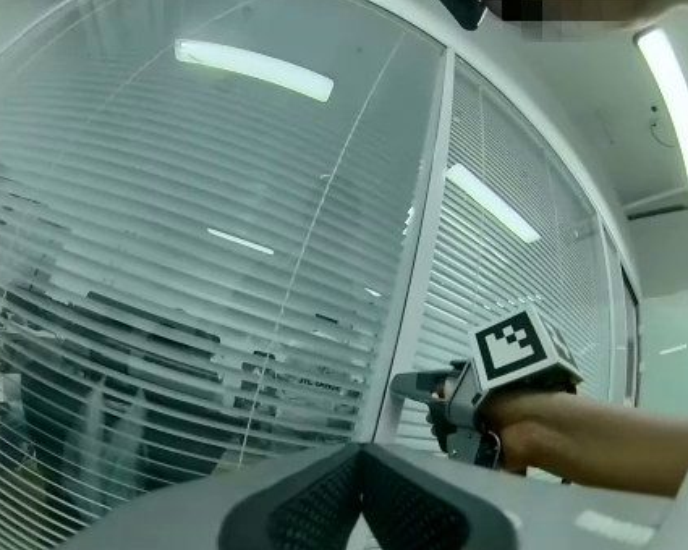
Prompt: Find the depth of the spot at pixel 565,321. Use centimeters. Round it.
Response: 59

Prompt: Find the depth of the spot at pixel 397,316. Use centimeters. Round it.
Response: 35

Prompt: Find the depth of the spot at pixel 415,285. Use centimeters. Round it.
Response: 36

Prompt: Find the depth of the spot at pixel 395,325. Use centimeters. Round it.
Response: 34

